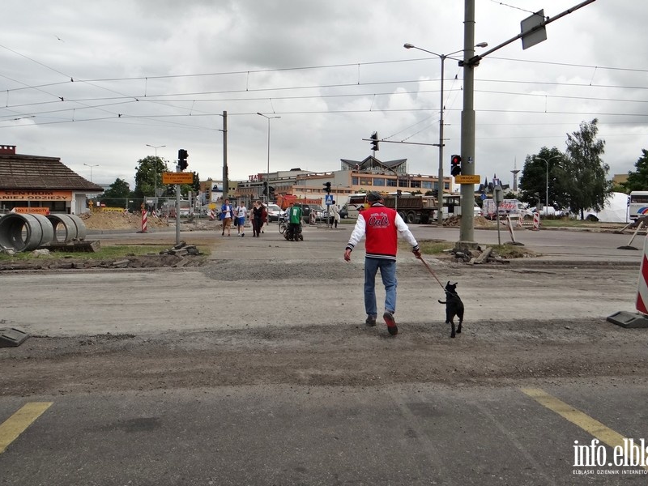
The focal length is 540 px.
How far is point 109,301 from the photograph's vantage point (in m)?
9.33

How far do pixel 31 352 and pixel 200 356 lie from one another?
193 centimetres

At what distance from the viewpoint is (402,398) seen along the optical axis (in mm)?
4688

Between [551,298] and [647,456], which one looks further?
[551,298]

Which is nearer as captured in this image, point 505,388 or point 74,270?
point 505,388

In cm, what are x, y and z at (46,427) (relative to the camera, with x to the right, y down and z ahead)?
(-207, 138, 408)

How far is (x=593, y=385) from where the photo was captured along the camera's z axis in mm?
5052

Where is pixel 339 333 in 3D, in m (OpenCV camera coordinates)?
(0.21, 1.17, 6.99)

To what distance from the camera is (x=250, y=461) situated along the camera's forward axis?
3.53m

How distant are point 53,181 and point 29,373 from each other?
139 feet

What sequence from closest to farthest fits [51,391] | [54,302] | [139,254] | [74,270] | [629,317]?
[51,391] → [629,317] → [54,302] → [74,270] → [139,254]

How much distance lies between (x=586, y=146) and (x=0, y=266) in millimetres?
70952

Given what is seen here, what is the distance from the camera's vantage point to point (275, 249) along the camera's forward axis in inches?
770

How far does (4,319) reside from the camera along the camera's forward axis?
779cm

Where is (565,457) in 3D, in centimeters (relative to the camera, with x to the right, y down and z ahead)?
(164, 145, 361)

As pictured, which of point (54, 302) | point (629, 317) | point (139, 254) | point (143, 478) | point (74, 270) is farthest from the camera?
point (139, 254)

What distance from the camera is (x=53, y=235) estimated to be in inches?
743

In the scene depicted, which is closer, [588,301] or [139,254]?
[588,301]

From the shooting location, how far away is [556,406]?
450 centimetres

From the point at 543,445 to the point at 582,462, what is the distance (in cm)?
28

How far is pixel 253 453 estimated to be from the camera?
3.65m

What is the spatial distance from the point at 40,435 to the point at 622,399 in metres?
4.72

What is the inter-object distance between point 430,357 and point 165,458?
322cm
